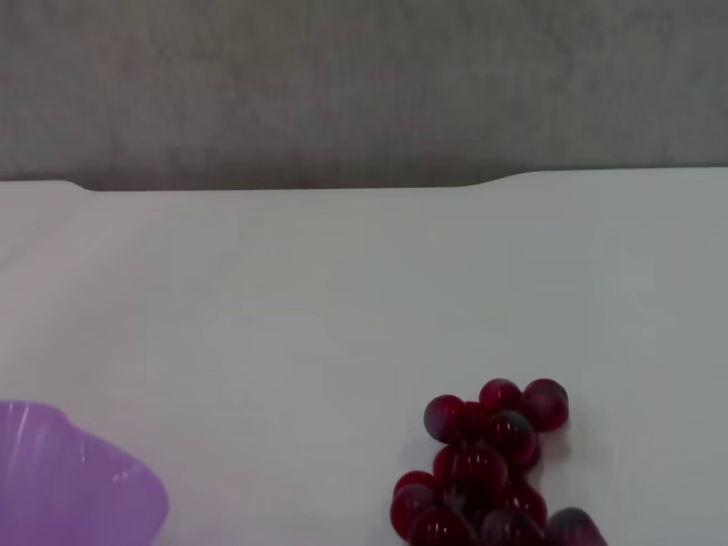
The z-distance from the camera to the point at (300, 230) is 0.461 m.
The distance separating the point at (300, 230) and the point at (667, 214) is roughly 0.230 m.
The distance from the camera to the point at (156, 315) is 0.388 m.
